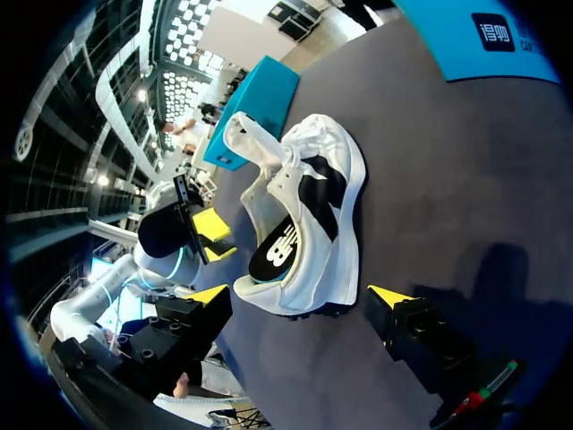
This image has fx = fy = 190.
How much distance separates the camera from the spot at [386, 116]? [mm]
=> 218 mm
Which is closer to the camera if you compare the spot at [371, 204] and the spot at [313, 89]?
=> The spot at [371, 204]
From this vantage point, how far off is the spot at [329, 92]? [mm]
=> 344 mm
Please report the distance between the lens and the spot at [371, 199]. [mm]
=> 216 mm
From the viewpoint of this shot, is the spot at [221, 105] under 10000 mm away?
=> Yes
